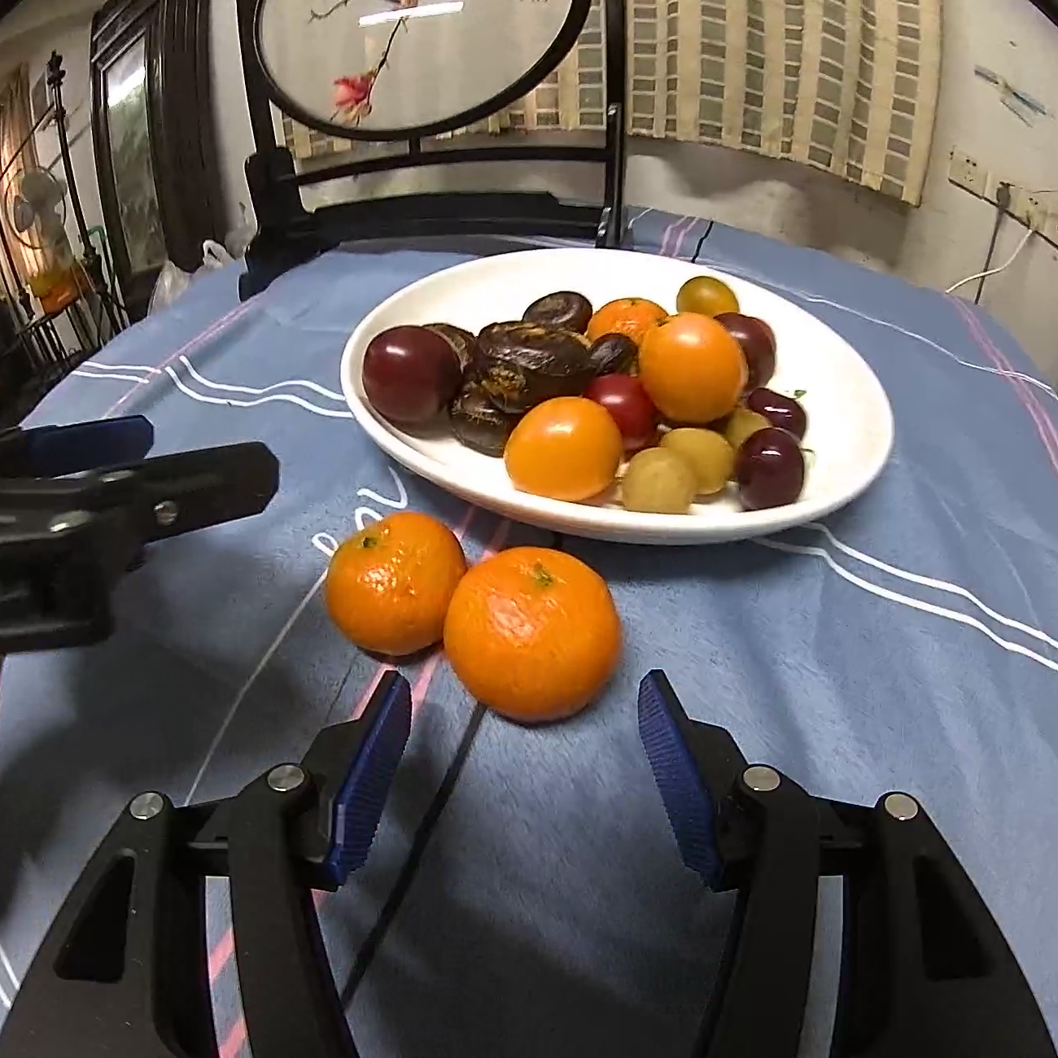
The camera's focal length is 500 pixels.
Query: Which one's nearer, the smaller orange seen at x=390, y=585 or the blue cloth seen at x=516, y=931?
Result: The blue cloth.
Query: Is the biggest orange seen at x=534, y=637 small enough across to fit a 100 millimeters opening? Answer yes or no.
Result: Yes.
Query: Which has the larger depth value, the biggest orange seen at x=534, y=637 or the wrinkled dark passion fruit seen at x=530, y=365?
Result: The wrinkled dark passion fruit.
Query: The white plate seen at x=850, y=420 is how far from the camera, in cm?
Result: 18.6 centimeters.
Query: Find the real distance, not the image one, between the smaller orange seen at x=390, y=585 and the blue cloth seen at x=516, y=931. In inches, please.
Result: 3.7 inches.
